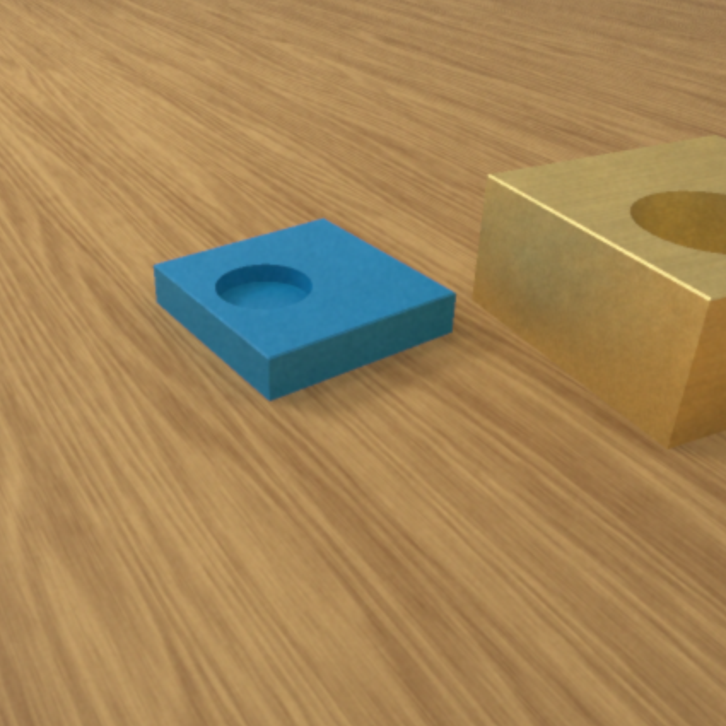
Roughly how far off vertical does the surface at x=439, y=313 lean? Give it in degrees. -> 0
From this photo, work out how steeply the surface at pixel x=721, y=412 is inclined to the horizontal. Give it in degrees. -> 90
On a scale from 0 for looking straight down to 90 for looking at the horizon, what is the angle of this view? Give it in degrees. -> 58
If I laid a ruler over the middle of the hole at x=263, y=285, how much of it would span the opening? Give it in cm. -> 3
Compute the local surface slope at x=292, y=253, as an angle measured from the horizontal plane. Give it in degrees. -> 0
